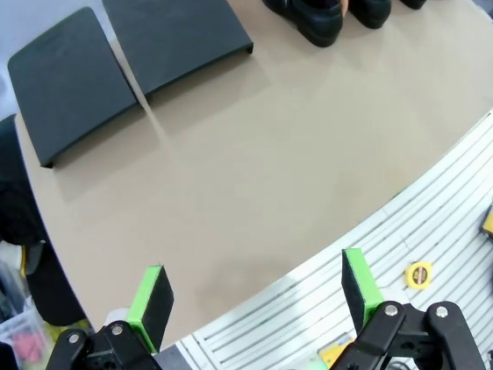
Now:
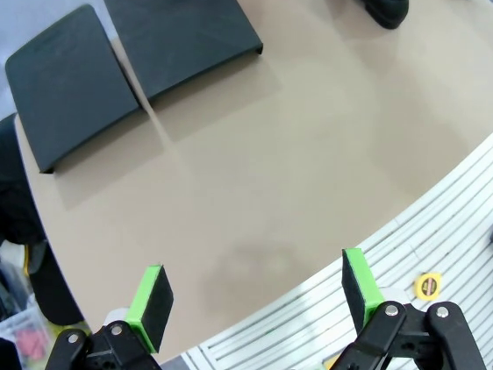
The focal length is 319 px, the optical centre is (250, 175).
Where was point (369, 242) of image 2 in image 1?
[359, 232]
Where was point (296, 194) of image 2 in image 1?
[286, 183]
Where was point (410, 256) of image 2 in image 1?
[400, 246]
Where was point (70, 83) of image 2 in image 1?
[71, 81]
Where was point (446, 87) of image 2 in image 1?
[430, 82]
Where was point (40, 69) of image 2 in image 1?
[42, 68]
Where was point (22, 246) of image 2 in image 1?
[19, 247]
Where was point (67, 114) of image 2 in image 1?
[68, 110]
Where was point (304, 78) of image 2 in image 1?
[293, 75]
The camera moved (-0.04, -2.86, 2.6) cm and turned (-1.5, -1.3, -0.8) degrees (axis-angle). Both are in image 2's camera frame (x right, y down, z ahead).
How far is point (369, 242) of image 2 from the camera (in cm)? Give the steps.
Match in image 1: (359, 232)
Lens distortion: too large to triangulate
Depth ≈ 61.8 cm
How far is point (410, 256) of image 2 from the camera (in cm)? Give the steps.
Match in image 1: (400, 246)
Lens distortion: too large to triangulate
Depth ≈ 60.5 cm
